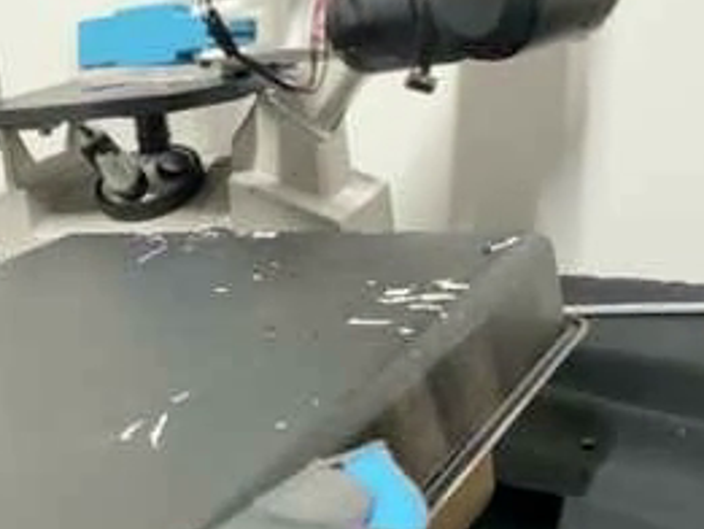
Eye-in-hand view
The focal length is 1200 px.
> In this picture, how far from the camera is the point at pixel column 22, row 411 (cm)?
37.1 cm
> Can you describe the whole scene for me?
A dark grey surface with a rounded edge fills much of the view, and thin white bits are strewn across it. Behind it stands pale machinery with a black cylindrical part, a dark flat platform and a bright blue object on top. The walls are pale, and a metal rail runs along the side of the dark surface.
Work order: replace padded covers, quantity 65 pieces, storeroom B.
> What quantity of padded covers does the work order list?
The work order lists 65 pieces.
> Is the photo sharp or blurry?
It is rather blurry, with little fine detail.
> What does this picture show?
It shows a dark, padded-looking surface scattered with small white scraps, with pale equipment behind it and blue-and-grey material at the bottom edge.
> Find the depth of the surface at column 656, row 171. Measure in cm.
88.0 cm
